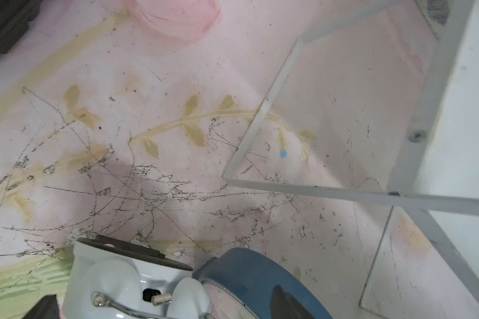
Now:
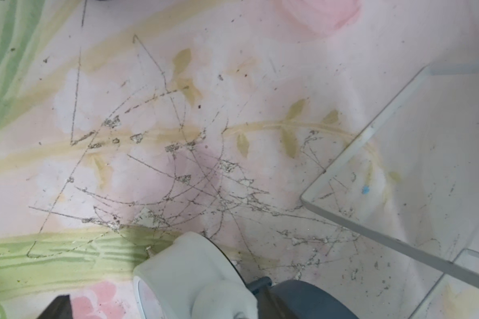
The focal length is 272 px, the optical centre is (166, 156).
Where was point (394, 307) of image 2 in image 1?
[355, 250]
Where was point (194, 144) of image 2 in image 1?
[105, 160]
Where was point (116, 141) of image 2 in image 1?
[31, 178]
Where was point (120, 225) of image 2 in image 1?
[55, 249]
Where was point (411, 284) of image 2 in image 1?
[364, 225]
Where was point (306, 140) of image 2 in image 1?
[210, 128]
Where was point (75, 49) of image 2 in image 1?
out of view
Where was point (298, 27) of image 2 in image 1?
[169, 40]
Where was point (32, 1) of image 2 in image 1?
out of view
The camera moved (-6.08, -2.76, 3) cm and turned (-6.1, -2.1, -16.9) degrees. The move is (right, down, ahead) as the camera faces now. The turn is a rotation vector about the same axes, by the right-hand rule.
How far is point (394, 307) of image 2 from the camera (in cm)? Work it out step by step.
Same point in image 1: (355, 250)
Lens distortion: small, but non-square pixels can throw off triangulation
Depth by eye ≈ 35.1 cm
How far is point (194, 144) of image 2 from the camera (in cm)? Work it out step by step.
Same point in image 1: (105, 160)
Lens distortion: small
With the camera's turn undone = (105, 160) rotated by (6.1, 2.1, 16.9) degrees = (121, 115)
Shift in x = 121 - 194 = -73 px
Pixels from centre = 121 - 166 = -45 px
Depth = (focal length × move right - pixels from centre × move ahead) / shift = (272 × (-6.08) - (-45) × 3) / (-73) = (-1653.76 - (-135)) / (-73) = -1518.76 / (-73) = 20.8 cm
